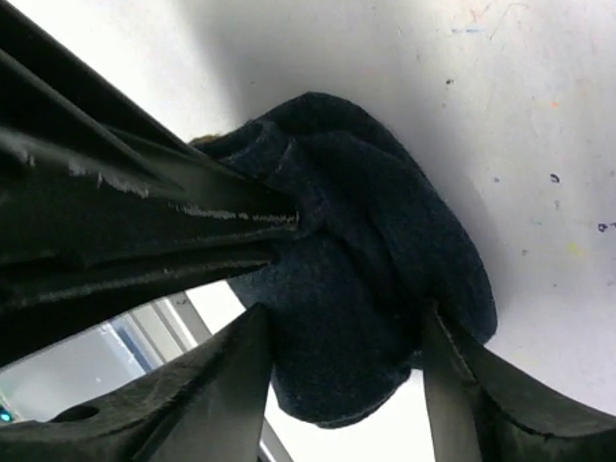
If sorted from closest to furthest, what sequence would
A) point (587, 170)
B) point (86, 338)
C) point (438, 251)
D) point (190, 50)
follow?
point (587, 170), point (438, 251), point (190, 50), point (86, 338)

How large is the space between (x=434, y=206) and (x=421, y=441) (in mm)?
111

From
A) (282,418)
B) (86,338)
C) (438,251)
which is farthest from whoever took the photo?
(86,338)

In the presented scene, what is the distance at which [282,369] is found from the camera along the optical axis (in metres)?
0.14

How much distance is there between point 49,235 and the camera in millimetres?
72

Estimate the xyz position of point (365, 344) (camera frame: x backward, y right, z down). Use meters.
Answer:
(-0.138, 0.015, 0.030)

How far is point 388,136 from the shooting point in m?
0.13

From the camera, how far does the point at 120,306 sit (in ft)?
0.31

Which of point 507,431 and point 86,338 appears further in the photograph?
point 86,338

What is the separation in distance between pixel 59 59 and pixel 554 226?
0.360ft

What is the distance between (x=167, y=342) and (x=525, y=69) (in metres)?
0.23

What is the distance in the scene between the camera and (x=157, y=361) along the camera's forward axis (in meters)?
0.30

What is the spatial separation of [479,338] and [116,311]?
89mm

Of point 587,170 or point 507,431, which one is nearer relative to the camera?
point 507,431

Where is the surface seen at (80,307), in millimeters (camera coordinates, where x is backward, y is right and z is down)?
(-86, -35, 12)

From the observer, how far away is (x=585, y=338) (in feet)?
0.41

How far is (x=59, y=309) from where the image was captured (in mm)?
83

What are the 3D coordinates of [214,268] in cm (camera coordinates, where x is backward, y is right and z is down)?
(-11.2, -1.9, 0.8)

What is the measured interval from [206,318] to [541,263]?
6.30 inches

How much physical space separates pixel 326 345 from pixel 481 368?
54mm

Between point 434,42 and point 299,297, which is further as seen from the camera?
point 299,297

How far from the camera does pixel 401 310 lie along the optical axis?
0.14 metres

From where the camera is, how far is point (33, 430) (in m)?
0.07
